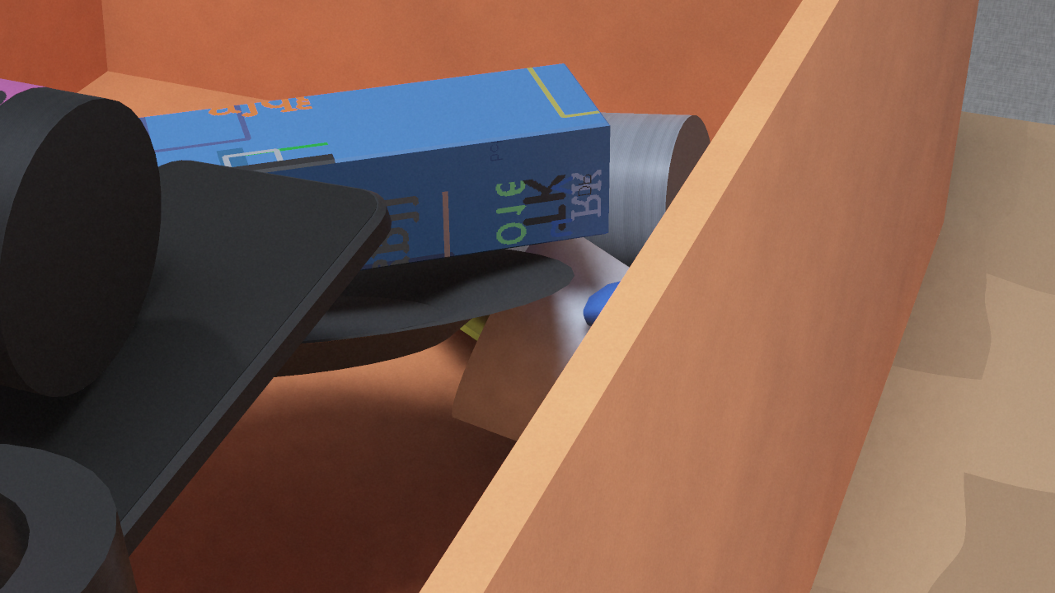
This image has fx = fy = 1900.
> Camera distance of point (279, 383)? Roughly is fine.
Around 26 in.
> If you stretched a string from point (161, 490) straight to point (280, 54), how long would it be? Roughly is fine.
Around 19 in.
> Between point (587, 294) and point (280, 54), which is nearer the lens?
Point (587, 294).
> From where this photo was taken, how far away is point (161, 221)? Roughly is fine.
Around 19 in.
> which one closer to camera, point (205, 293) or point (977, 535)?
Point (205, 293).
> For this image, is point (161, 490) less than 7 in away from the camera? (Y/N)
N.
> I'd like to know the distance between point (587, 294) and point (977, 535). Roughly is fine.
Around 6 in.
